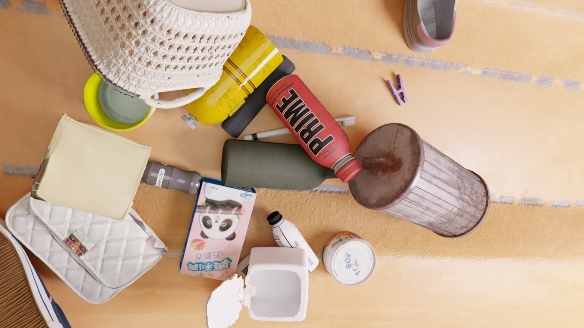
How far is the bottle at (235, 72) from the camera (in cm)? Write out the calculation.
Edge pixels: (269, 39), (190, 127)
Physical span ≈ 17.1 cm
Span in the image = √((269 - 190)² + (127 - 39)²) = 118 px
Focal length ≈ 420 px
Depth = focal length × physical span / span in the image = 420 × 17.1 / 118 = 60.9 cm
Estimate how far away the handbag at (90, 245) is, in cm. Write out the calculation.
Edge pixels: (28, 193), (129, 285)
Physical span ≈ 19.7 cm
Span in the image = √((129 - 28)² + (285 - 193)²) = 137 px
Depth = focal length × physical span / span in the image = 420 × 19.7 / 137 = 60.4 cm
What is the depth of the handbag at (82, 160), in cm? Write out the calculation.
Edge pixels: (45, 153), (137, 189)
Physical span ≈ 12.8 cm
Span in the image = √((137 - 45)² + (189 - 153)²) = 99 px
Depth = focal length × physical span / span in the image = 420 × 12.8 / 99 = 54.3 cm
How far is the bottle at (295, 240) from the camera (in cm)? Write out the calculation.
Edge pixels: (270, 213), (313, 270)
Physical span ≈ 11.8 cm
Span in the image = √((313 - 270)² + (270 - 213)²) = 71 px
Depth = focal length × physical span / span in the image = 420 × 11.8 / 71 = 69.8 cm
